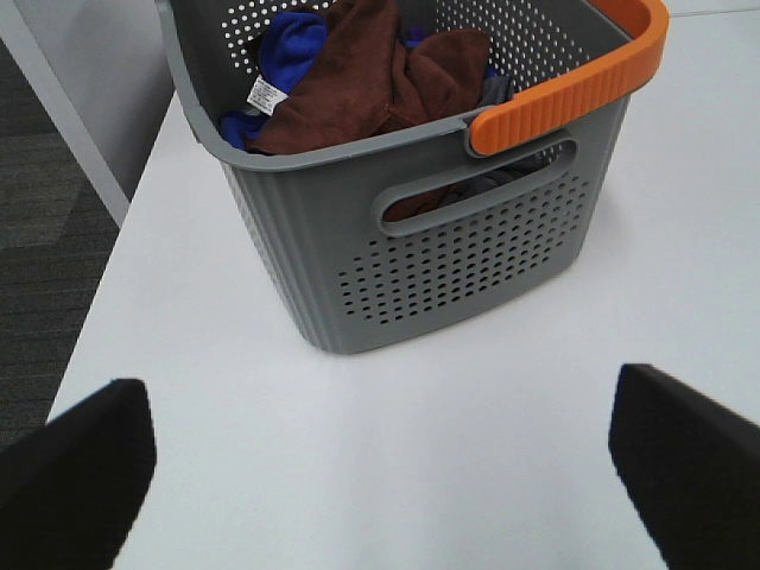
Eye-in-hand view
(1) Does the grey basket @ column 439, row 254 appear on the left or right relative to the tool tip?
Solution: right
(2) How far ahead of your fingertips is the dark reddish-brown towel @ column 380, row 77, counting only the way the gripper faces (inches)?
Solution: about 16.0 in
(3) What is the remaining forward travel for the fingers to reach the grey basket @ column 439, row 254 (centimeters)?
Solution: about 23.4 cm
